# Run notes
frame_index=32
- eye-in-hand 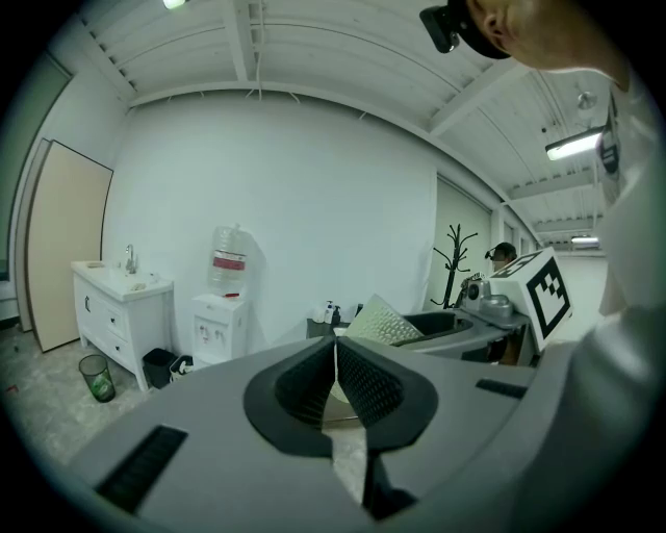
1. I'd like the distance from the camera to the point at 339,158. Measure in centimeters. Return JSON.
{"value_cm": 116.5}
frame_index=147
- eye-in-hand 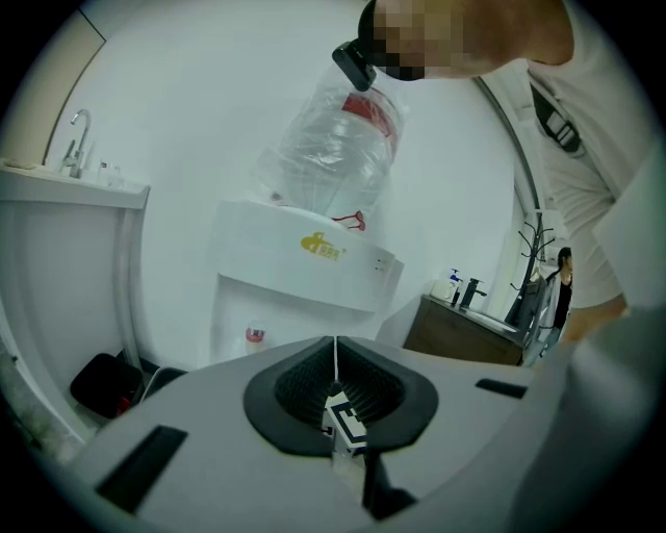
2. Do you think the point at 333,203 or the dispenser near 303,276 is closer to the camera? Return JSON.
{"value": "dispenser near 303,276"}
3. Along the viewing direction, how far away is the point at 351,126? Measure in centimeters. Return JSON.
{"value_cm": 22.9}
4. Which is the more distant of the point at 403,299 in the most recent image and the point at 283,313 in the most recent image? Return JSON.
{"value": "point at 403,299 in the most recent image"}
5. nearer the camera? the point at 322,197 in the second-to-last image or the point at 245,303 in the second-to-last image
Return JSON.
{"value": "point at 245,303 in the second-to-last image"}
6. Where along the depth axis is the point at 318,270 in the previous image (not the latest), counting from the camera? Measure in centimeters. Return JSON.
{"value_cm": 116.2}
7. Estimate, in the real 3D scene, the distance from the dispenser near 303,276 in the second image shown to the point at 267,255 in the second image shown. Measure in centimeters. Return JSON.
{"value_cm": 5.6}
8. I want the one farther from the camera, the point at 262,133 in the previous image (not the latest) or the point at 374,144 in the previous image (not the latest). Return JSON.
{"value": "point at 374,144 in the previous image (not the latest)"}
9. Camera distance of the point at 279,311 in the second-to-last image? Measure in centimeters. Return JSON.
{"value_cm": 111.4}
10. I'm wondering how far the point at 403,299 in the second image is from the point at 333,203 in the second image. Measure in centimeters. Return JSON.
{"value_cm": 55.1}
